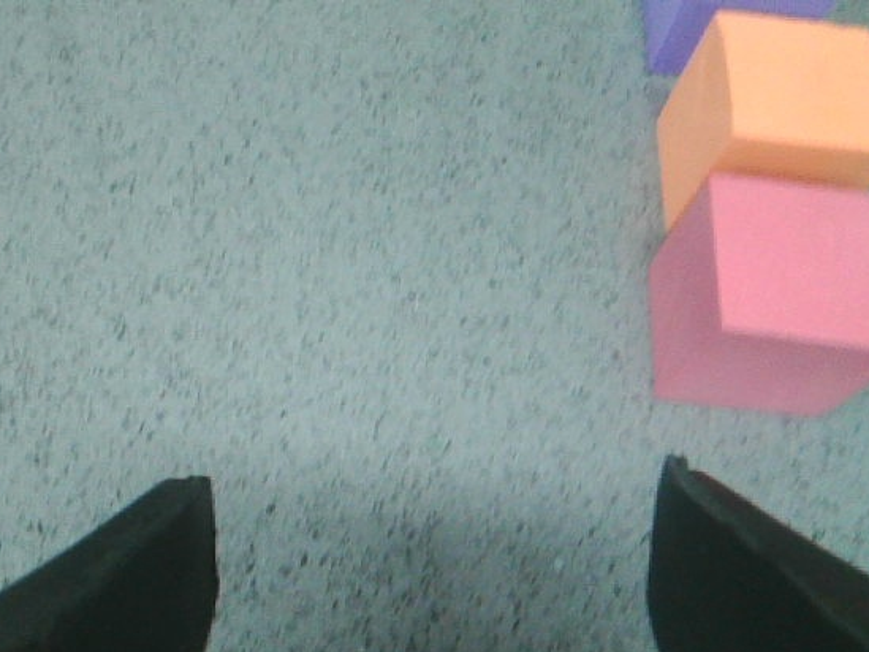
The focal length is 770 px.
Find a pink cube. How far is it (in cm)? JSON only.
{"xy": [781, 307], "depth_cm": 23.4}
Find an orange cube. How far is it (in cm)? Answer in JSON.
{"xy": [781, 95], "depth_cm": 26.7}
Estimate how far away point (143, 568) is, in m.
0.090
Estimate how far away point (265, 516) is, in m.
0.250
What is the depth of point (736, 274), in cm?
23.8
